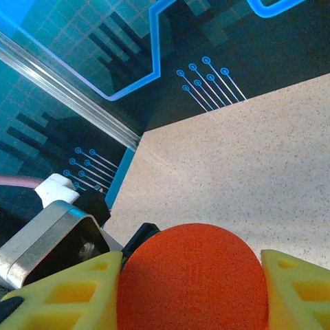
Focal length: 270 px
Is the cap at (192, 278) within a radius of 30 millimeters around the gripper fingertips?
yes

